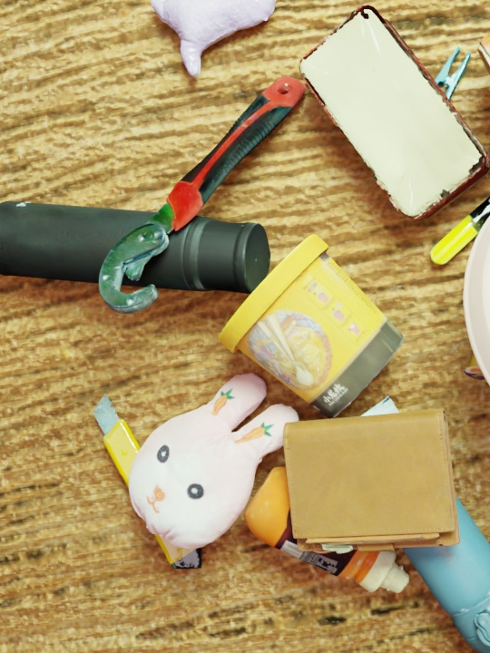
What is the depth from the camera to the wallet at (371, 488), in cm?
65.1
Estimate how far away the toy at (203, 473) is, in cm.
71.6
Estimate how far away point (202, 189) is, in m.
0.68
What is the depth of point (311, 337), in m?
0.63
